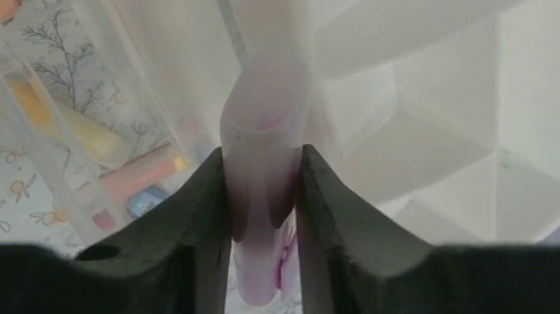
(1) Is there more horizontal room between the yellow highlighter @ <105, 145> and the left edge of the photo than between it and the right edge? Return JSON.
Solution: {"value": "no"}
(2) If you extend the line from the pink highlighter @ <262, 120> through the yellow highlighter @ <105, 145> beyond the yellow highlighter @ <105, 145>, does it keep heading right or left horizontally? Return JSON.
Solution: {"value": "left"}
